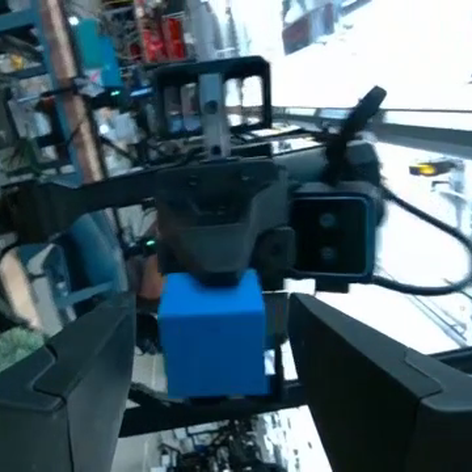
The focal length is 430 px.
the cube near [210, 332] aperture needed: 3.0cm
